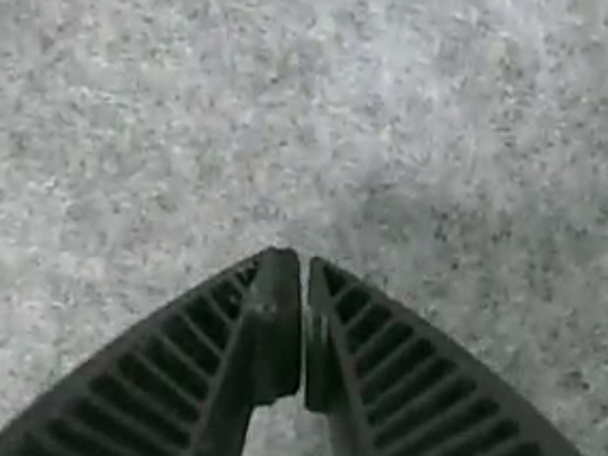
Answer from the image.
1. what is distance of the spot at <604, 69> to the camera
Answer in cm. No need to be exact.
approximately 16 cm
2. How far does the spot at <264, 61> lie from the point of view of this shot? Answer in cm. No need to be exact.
approximately 16 cm
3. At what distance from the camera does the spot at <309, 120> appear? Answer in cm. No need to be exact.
approximately 16 cm
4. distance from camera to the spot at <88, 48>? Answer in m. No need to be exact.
approximately 0.16 m
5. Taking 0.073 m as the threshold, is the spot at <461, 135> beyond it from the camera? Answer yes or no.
yes
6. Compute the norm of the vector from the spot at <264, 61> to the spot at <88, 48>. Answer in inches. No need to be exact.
approximately 1 in
